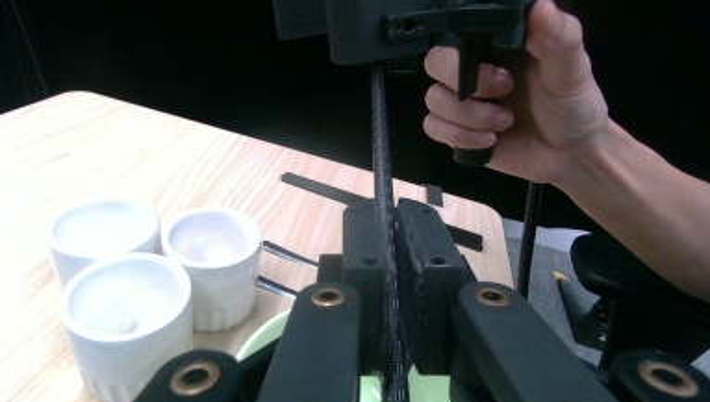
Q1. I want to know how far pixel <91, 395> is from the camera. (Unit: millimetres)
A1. About 231 millimetres

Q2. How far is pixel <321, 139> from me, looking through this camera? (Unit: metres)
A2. About 1.160 metres

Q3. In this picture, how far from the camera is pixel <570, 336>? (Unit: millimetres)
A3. About 1338 millimetres

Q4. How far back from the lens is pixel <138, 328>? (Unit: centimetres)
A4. About 26.1 centimetres

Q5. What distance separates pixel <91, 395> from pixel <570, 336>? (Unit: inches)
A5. About 57.1 inches

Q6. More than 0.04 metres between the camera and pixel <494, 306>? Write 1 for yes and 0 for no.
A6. 1

